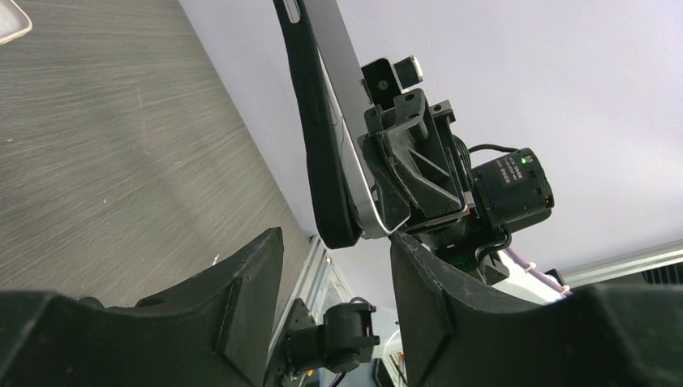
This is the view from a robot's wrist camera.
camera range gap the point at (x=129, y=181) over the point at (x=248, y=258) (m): 0.296
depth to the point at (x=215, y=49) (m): 0.674
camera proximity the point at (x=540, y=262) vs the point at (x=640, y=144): point at (x=640, y=144)
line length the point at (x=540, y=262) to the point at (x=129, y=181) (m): 0.793
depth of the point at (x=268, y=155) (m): 0.733
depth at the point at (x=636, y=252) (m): 0.732
